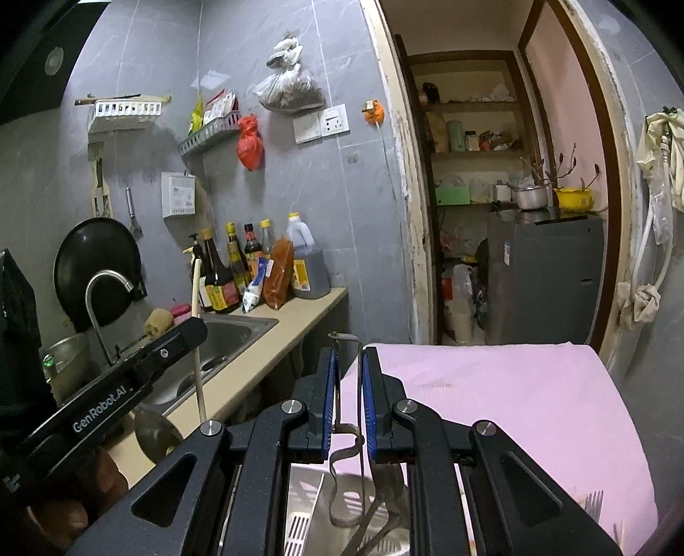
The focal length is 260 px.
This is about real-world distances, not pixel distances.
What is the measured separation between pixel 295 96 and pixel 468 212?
1532 millimetres

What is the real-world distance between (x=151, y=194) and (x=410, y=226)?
0.854 m

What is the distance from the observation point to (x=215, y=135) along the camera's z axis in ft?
2.297

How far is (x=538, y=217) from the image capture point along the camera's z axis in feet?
2.867

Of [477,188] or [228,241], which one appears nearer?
[228,241]

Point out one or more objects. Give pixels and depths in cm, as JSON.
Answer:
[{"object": "bottles", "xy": [239, 274], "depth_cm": 82.8}, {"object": "metal tray", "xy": [302, 504], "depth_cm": 17.1}]

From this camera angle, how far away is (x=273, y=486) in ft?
0.156

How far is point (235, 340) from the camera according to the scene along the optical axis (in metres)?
0.702

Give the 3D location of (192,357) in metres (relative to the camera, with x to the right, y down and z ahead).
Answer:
(-0.481, 0.219, 0.714)

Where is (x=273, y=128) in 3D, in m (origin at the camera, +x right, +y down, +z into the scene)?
(-0.226, -0.513, 0.713)

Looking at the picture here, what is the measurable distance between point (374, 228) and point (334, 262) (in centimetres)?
16.8

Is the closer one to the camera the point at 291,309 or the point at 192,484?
the point at 192,484

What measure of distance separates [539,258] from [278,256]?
3.272ft

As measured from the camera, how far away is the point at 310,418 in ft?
0.247

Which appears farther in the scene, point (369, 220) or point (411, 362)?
point (369, 220)

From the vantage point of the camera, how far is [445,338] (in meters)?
1.693

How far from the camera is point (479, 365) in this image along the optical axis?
36.7 cm

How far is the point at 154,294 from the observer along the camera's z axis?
0.717 metres
